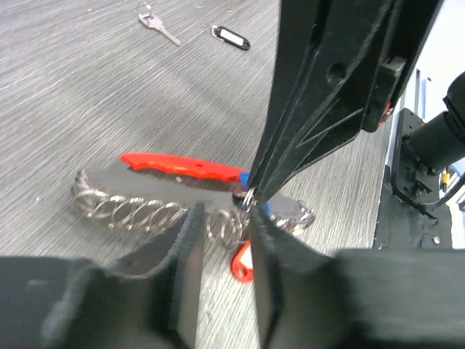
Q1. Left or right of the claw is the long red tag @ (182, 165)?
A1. Left, I think.

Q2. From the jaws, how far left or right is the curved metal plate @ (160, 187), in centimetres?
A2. Roughly 4.2 centimetres to the left for the curved metal plate @ (160, 187).

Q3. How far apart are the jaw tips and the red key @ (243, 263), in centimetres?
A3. Around 7.6 centimetres, I'd say.

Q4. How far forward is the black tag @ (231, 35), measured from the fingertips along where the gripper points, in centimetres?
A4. 28.2 centimetres.

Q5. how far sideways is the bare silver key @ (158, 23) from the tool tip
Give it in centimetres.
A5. Close to 7.8 centimetres to the left.

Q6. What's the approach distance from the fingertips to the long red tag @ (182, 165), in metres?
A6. 0.061 metres from the fingertips.

